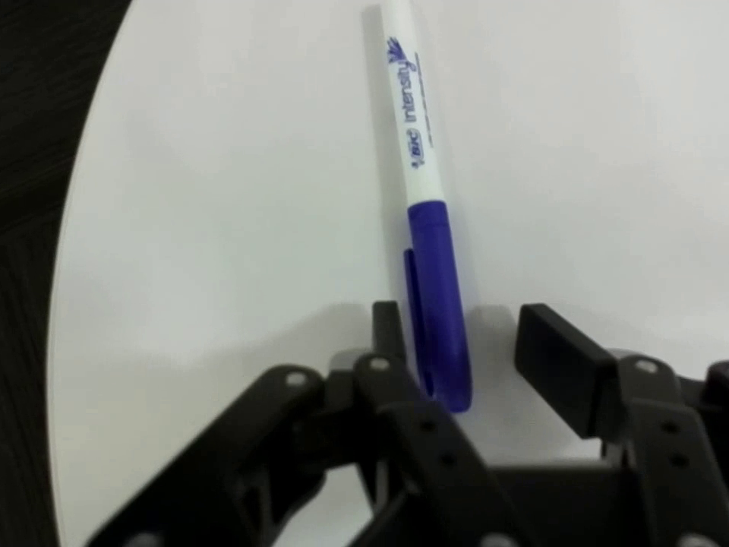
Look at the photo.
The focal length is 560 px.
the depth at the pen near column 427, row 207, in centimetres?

17.0

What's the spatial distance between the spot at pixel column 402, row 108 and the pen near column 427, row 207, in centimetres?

3.4

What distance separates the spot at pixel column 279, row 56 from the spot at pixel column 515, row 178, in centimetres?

9.3

